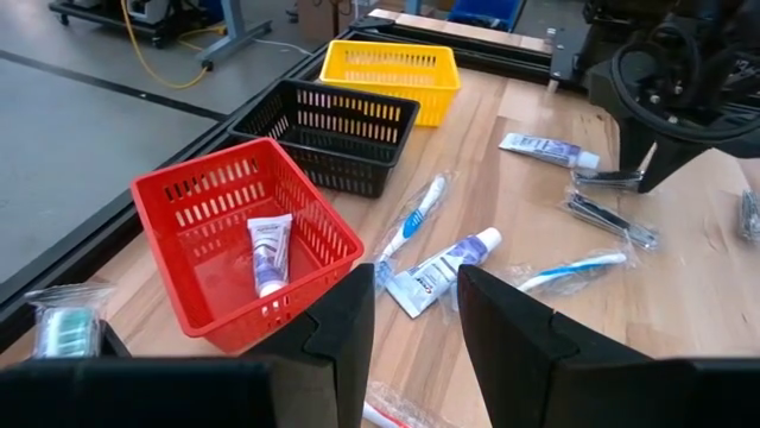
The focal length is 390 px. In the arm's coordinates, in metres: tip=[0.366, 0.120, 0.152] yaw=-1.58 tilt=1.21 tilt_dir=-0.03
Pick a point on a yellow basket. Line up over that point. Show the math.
Yellow basket: at (410, 71)
Where the gripper would land: below the picture
Offset right in the picture ≈ 0.030 m
Offset up in the picture ≈ 0.435 m
Picture right, in the arm's axes = (cos(yaw), sin(yaw)) = (cos(-1.58), sin(-1.58)) = (-0.009, -1.000)
Picture up, in the arm's axes = (-sin(yaw), cos(yaw)) = (1.000, -0.009)
Move = offset right · picture right + offset up · picture up = 0.030 · (-0.009, -1.000) + 0.435 · (1.000, -0.009) = (0.435, -0.034) m
Goal = tip + move = (0.366, 0.120) + (0.435, -0.034) = (0.801, 0.086) m
Distance to move = √(0.435² + (-0.034)²) = 0.436 m
Lined up to begin with (within 0.02 m)? 0.436 ≥ 0.02, so no
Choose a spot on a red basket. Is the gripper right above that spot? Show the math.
Red basket: at (198, 197)
Where the gripper would land: below the picture
Offset right in the picture ≈ -0.154 m
Offset up in the picture ≈ 0.175 m
Picture right, in the arm's axes = (cos(yaw), sin(yaw)) = (cos(-1.58), sin(-1.58)) = (-0.009, -1.000)
Picture up, in the arm's axes = (-sin(yaw), cos(yaw)) = (1.000, -0.009)
Move = offset right · picture right + offset up · picture up = -0.154 · (-0.009, -1.000) + 0.175 · (1.000, -0.009) = (0.176, 0.152) m
Goal = tip + move = (0.366, 0.120) + (0.176, 0.152) = (0.542, 0.272) m
Distance to move = √(0.176² + 0.152²) = 0.233 m
Lined up (within 0.02 m)? 0.233 ≥ 0.02, so no
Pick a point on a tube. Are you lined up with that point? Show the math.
Tube: at (555, 152)
Where the gripper would land: below the picture
Offset right in the picture ≈ 0.179 m
Offset up in the picture ≈ 0.285 m
Picture right, in the arm's axes = (cos(yaw), sin(yaw)) = (cos(-1.58), sin(-1.58)) = (-0.009, -1.000)
Picture up, in the arm's axes = (-sin(yaw), cos(yaw)) = (1.000, -0.009)
Move = offset right · picture right + offset up · picture up = 0.179 · (-0.009, -1.000) + 0.285 · (1.000, -0.009) = (0.283, -0.182) m
Goal = tip + move = (0.366, 0.120) + (0.283, -0.182) = (0.649, -0.062) m
Distance to move = √(0.283² + (-0.182)²) = 0.336 m
Lined up (within 0.02 m)? 0.336 ≥ 0.02, so no
